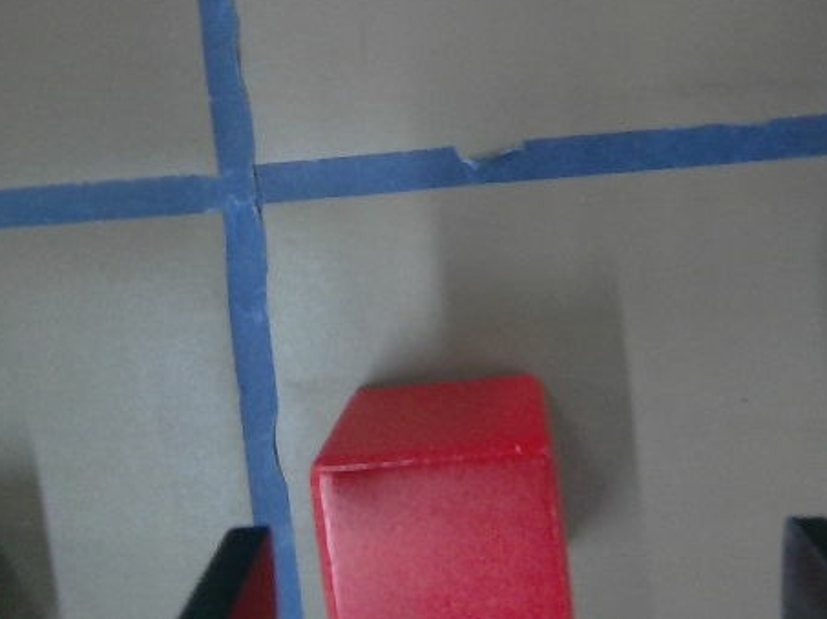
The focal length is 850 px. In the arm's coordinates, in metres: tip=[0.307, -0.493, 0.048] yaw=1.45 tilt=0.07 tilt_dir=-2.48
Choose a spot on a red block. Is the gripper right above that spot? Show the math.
Red block: at (433, 481)
Spot straight below the gripper: (521, 525)
Offset right in the image ~ -0.017 m
Offset up in the image ~ 0.009 m
Image right, in the arm's axes = (cos(yaw), sin(yaw)) = (cos(1.45), sin(1.45)) = (0.121, 0.993)
Image up, in the arm's axes = (-sin(yaw), cos(yaw)) = (-0.993, 0.121)
Move = offset right * image right + offset up * image up = -0.017 * (0.121, 0.993) + 0.009 * (-0.993, 0.121) = (-0.011, -0.016) m
Goal = tip + move = (0.307, -0.493) + (-0.011, -0.016) = (0.296, -0.509) m
Distance to move = sqrt((-0.011)**2 + (-0.016)**2) = 0.019 m
Lined up (within 0.02 m)? 0.019 < 0.02, so yes
